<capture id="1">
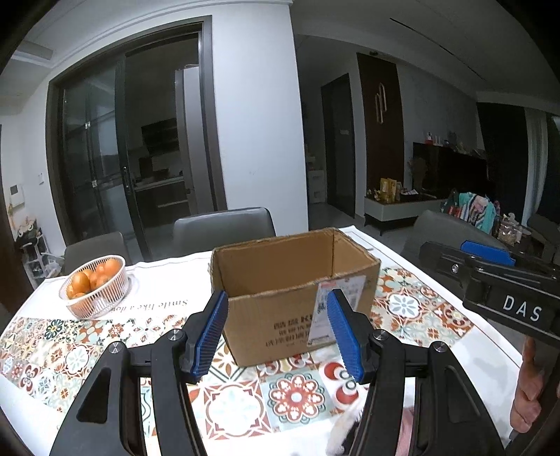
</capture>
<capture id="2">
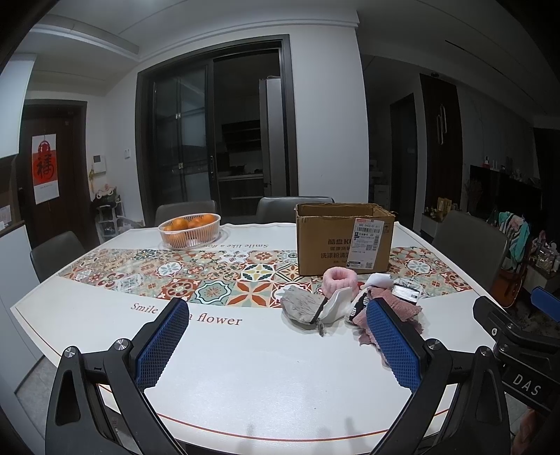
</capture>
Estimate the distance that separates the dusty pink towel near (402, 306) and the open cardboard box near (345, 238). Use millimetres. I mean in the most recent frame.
214 mm.

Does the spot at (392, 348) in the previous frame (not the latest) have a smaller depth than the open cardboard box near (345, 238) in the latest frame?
Yes.

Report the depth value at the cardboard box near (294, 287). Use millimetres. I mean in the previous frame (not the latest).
250 mm.

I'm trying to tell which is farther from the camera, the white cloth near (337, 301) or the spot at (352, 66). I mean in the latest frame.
The spot at (352, 66).

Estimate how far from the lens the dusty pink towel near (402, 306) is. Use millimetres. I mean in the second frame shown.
293 mm.

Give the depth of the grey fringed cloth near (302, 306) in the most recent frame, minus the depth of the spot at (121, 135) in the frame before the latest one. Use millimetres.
-767 mm.

